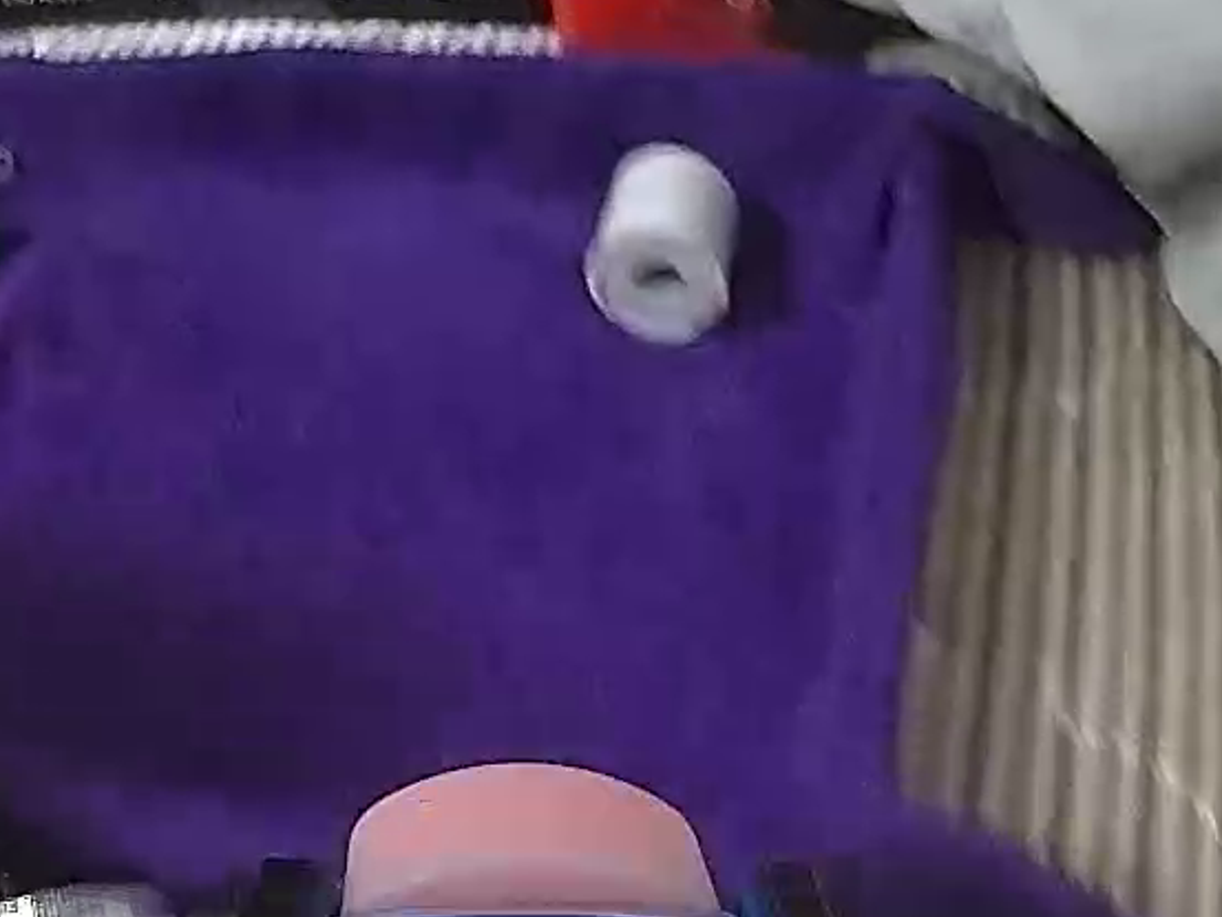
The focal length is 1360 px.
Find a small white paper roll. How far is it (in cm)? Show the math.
Pixel: (661, 241)
Endpoints: (651, 341), (671, 147)
Apparent size = sqrt((671 - 651)**2 + (341 - 147)**2) = 195 px
Real size ~ 4.3 cm
Distance from the camera = focal length * real size / apparent size = 1360 * 4.3 / 195 = 30.0 cm
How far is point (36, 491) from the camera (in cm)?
28.9
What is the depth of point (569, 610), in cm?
25.3
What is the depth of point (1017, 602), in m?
0.248
